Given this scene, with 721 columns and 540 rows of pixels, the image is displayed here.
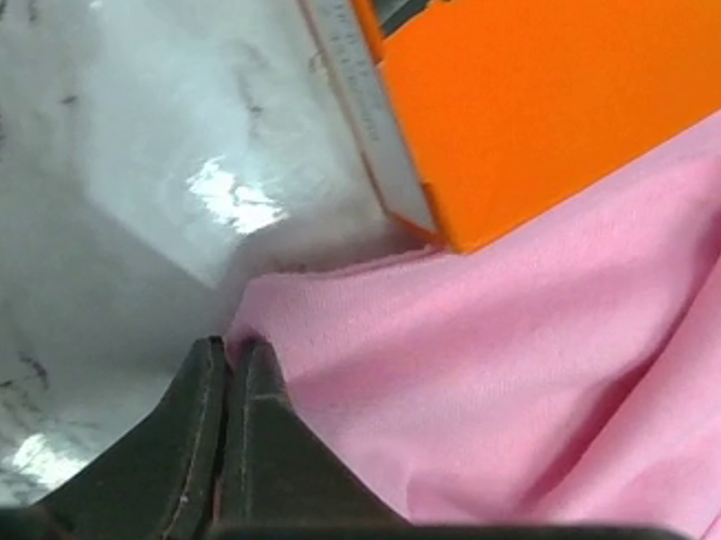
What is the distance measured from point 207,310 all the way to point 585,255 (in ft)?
0.25

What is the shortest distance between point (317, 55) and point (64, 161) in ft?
0.15

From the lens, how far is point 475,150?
13.4cm

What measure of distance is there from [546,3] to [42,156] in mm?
80

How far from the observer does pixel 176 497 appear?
81 mm

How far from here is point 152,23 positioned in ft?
0.43

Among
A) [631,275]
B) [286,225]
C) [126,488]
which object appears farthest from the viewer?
[631,275]

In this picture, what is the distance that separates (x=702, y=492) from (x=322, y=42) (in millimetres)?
141

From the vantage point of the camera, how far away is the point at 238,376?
0.13m

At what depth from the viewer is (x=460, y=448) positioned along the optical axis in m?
0.18

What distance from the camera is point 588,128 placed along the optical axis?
14.1cm

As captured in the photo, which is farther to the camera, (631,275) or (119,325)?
(631,275)

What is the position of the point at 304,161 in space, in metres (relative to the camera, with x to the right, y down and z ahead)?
(-0.010, -0.019, 0.148)

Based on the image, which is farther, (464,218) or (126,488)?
(464,218)

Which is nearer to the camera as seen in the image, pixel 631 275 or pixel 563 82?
pixel 563 82

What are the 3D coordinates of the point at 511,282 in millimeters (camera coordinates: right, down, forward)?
(29, 2, 170)

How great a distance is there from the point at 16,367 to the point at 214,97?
0.183 feet

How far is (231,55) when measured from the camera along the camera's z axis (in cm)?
13.7

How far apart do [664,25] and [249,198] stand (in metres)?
0.07

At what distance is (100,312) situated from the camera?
0.14 meters

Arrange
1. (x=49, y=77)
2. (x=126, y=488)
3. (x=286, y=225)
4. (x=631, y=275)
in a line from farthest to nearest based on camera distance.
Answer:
(x=631, y=275) > (x=286, y=225) > (x=49, y=77) > (x=126, y=488)

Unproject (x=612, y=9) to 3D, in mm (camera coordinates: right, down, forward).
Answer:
(38, -40, 136)

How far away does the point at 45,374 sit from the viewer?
0.14 metres
